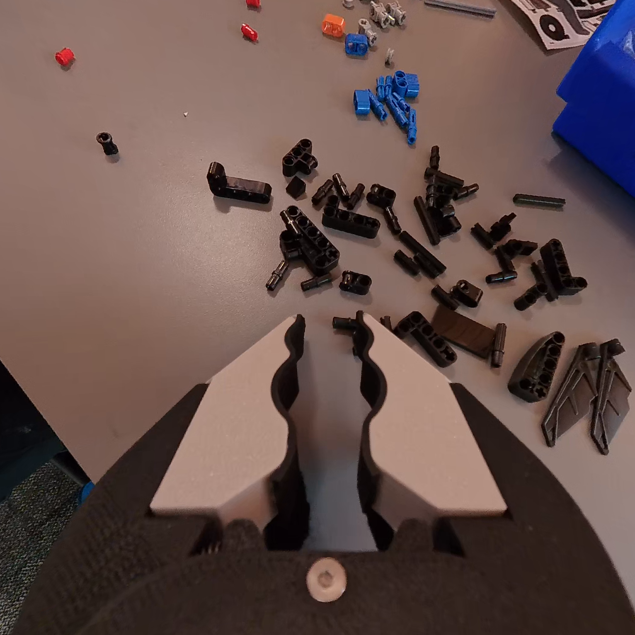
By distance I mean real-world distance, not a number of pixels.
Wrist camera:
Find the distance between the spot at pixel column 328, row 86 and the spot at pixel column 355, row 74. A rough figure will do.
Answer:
~0.02 m.
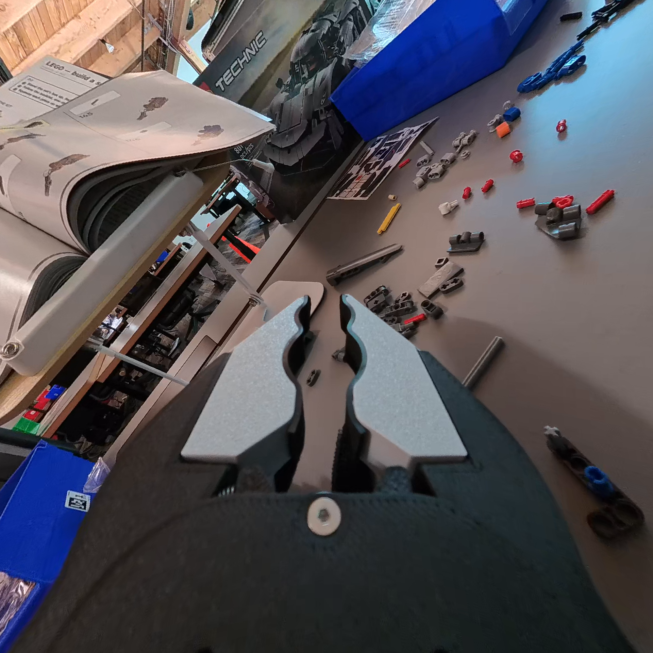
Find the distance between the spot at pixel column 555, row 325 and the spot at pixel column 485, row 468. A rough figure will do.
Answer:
~0.12 m.
